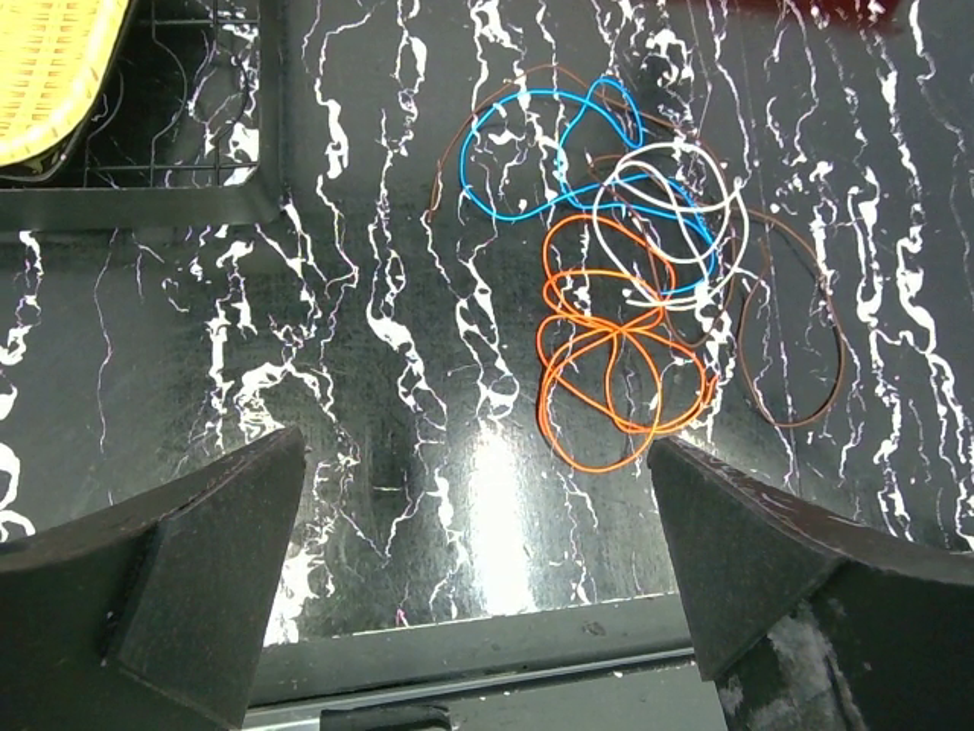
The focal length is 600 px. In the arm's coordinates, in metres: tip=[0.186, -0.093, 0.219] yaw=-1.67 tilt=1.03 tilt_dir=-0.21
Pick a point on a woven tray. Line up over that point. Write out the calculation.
Woven tray: pixel (55, 41)
Going straight down, the gripper lands at: (419, 455)
Error right in the picture ≈ -0.196 m
Error up in the picture ≈ 0.205 m
Picture right, in the arm's axes = (cos(yaw), sin(yaw)) = (cos(-1.67), sin(-1.67)) = (-0.099, -0.995)
Picture up, in the arm's axes = (-sin(yaw), cos(yaw)) = (0.995, -0.099)
Move = error right · picture right + error up · picture up = -0.196 · (-0.099, -0.995) + 0.205 · (0.995, -0.099) = (0.223, 0.175) m
Goal = tip + move = (0.186, -0.093) + (0.223, 0.175) = (0.409, 0.082) m
Distance to move = √(0.223² + 0.175²) = 0.283 m
Lined up before the move (within 0.02 m)? 0.283 ≥ 0.02, so no
